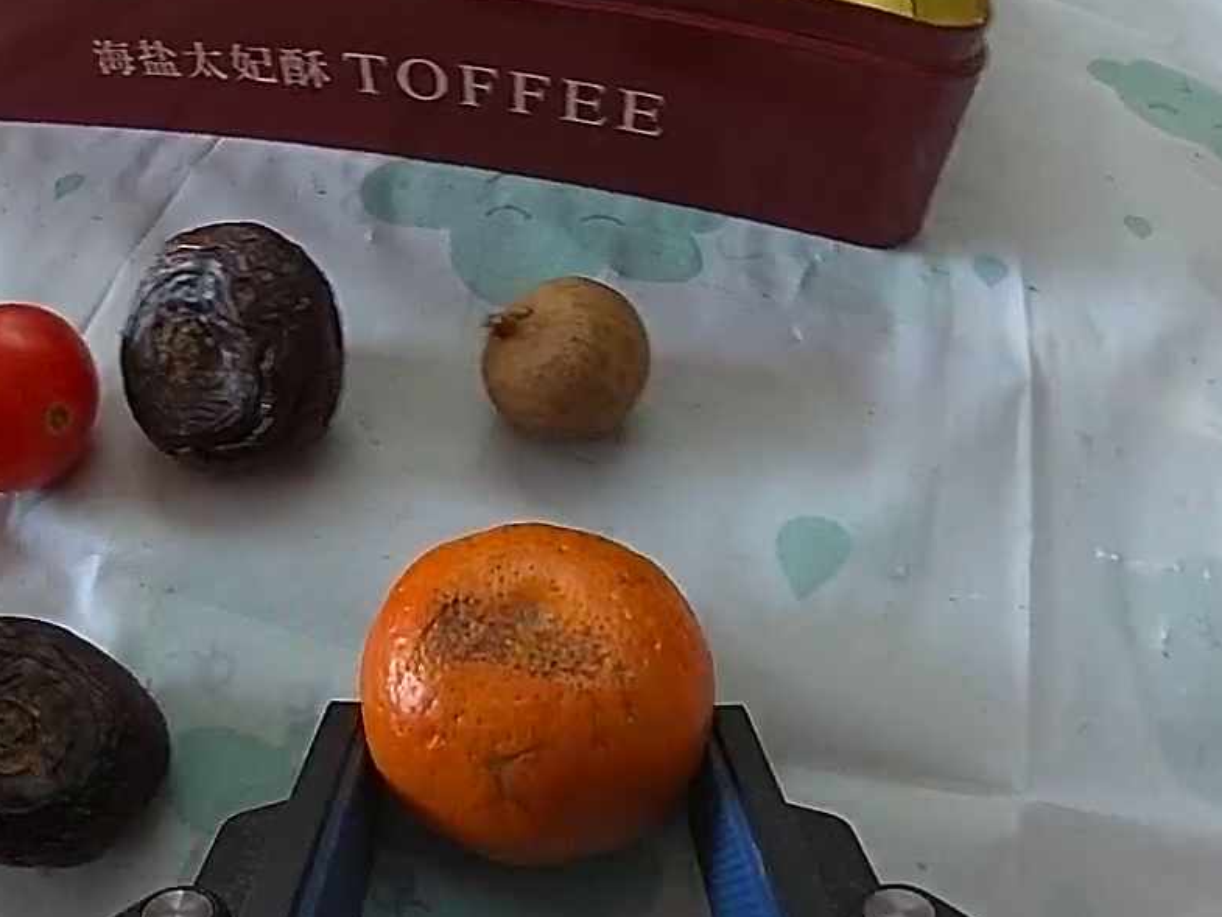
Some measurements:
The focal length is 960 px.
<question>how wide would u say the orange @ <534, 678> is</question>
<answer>About 3.9 centimeters across.</answer>
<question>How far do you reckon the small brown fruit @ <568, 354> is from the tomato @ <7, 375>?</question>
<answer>Around 8.6 centimeters, point to point.</answer>
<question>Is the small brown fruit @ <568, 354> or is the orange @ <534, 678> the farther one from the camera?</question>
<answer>The small brown fruit is the more distant one.</answer>
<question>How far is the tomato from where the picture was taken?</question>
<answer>Maybe 13.2 centimeters.</answer>
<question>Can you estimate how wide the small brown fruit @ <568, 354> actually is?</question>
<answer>Best guess: 2.4 centimeters.</answer>
